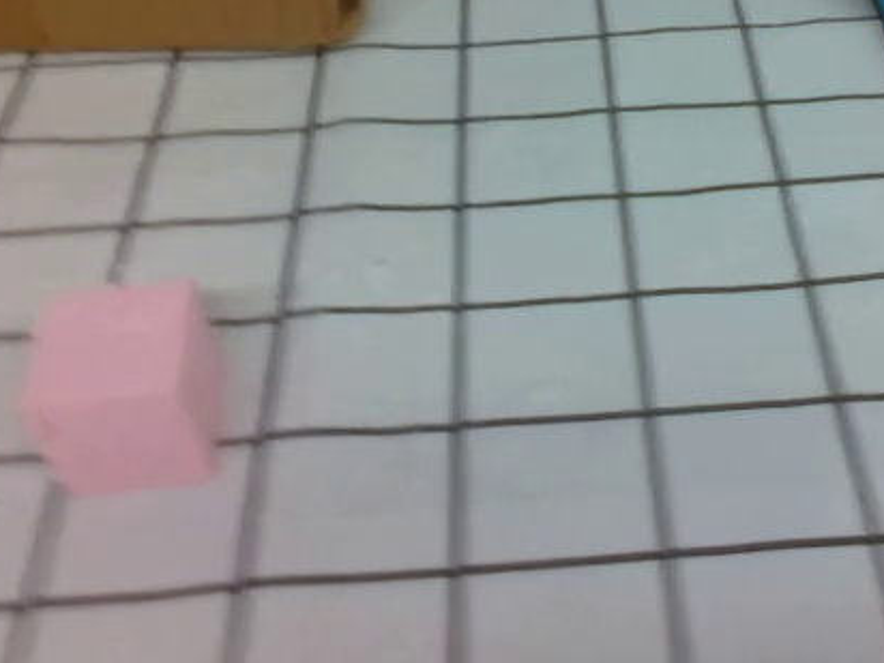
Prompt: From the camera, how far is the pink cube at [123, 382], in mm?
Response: 302 millimetres.

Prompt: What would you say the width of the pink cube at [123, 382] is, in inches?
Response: 1.9 inches.

